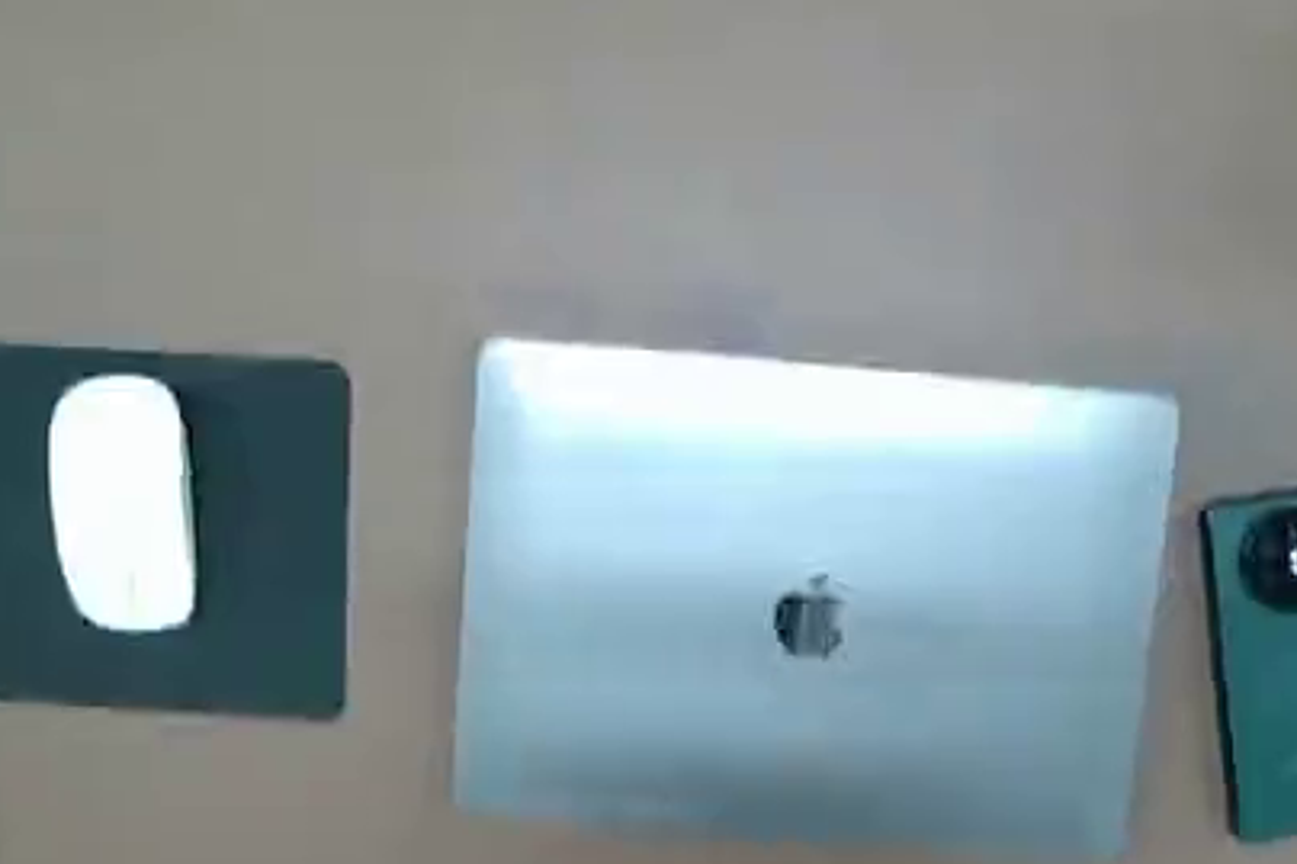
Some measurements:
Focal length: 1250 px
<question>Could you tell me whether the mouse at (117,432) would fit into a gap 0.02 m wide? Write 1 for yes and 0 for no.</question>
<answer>0</answer>
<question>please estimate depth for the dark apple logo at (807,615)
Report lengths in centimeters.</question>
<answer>54.8 cm from the camera.</answer>
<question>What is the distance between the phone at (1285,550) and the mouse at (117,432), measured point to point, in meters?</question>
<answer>Best guess: 0.506 m.</answer>
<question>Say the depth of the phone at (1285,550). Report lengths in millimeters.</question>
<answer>It's about 534 mm away.</answer>
